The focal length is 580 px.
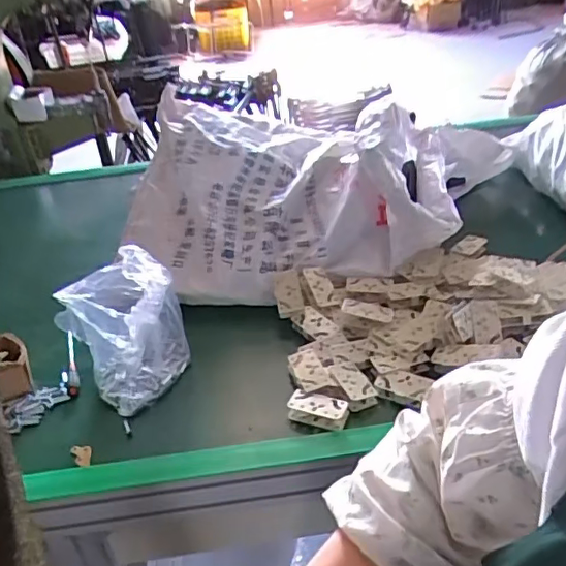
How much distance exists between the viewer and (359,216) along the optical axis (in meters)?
1.080

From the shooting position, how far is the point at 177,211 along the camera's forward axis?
113.8 cm

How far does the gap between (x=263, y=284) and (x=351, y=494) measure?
633mm

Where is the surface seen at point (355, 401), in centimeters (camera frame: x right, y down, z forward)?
(10.1, 16.4, 80.8)

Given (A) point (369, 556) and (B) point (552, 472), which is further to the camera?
(A) point (369, 556)

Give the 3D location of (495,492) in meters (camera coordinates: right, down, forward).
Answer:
(0.121, 0.119, 0.333)

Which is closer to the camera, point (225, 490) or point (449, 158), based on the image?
point (225, 490)

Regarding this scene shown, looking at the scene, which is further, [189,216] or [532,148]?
[532,148]

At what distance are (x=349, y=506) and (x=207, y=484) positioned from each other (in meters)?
0.395

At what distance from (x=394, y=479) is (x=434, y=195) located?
83.4 centimetres

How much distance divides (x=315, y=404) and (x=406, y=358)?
157 mm

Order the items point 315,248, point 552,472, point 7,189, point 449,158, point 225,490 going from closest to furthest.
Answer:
point 552,472 < point 225,490 < point 315,248 < point 449,158 < point 7,189

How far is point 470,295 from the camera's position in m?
0.935

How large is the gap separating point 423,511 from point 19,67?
217.2cm

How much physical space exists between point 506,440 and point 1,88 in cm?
198.0

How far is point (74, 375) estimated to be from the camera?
35.95 inches

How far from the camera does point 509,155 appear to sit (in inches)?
53.99

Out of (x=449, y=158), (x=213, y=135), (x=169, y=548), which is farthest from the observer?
(x=449, y=158)

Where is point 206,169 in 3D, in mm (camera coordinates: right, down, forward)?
(-148, -217, 1119)

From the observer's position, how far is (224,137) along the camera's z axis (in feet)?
3.843

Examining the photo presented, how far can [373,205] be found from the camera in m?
1.081

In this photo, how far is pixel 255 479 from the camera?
747 mm

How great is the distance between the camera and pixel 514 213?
4.410ft
